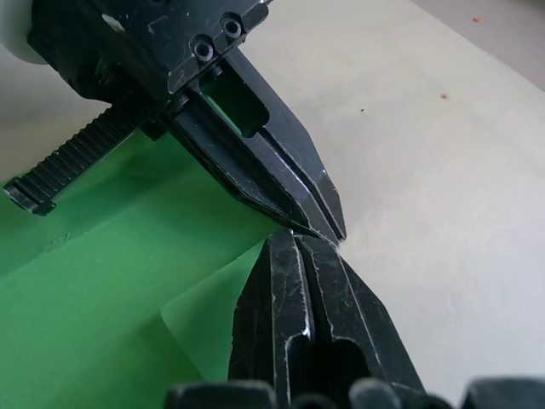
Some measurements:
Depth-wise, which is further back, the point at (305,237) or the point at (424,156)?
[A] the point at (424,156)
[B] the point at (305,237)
A
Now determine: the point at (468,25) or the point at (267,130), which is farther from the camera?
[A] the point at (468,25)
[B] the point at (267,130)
A
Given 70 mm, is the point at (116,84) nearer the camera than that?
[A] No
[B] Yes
A
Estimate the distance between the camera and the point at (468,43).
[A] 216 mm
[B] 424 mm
A
